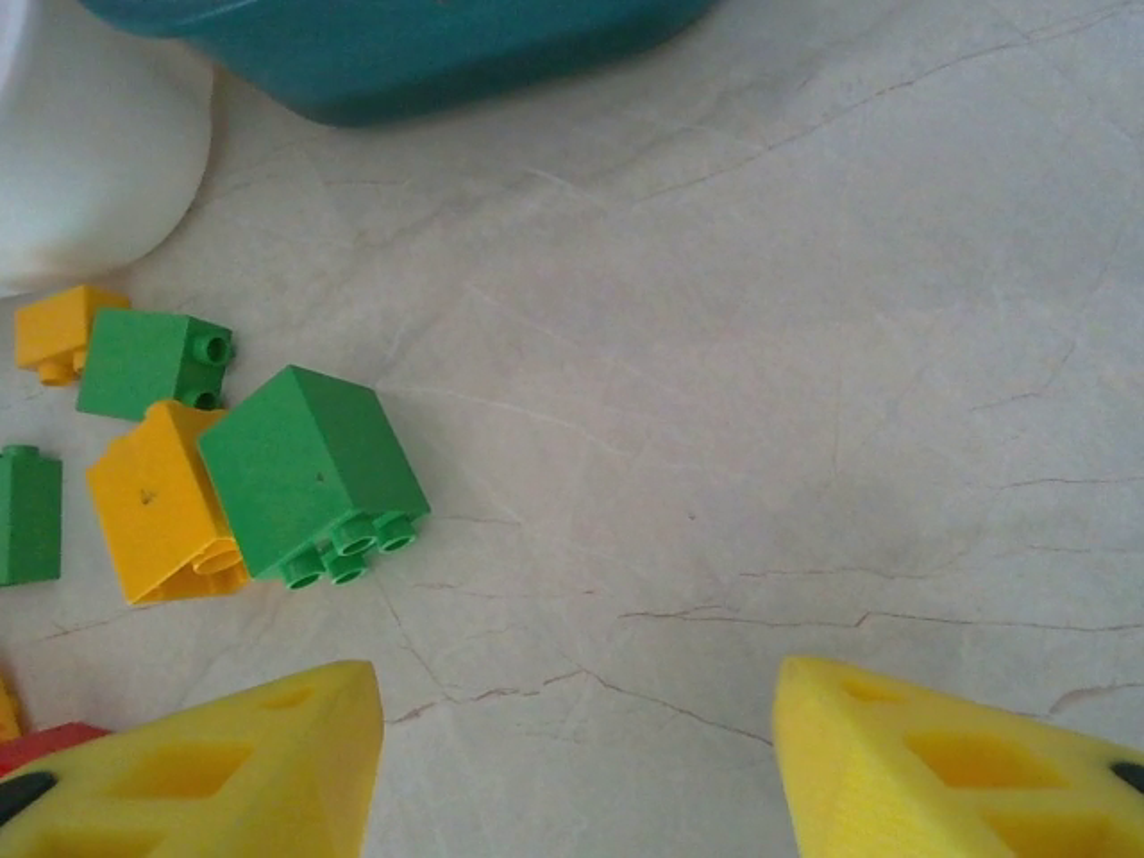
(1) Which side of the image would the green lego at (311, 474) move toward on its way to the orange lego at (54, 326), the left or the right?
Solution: left
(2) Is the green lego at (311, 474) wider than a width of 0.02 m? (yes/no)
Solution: Yes.
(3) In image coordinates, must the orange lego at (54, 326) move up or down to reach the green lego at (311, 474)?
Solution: down
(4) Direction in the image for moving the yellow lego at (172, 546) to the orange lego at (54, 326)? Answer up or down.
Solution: up
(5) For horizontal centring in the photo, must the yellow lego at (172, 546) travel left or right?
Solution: right
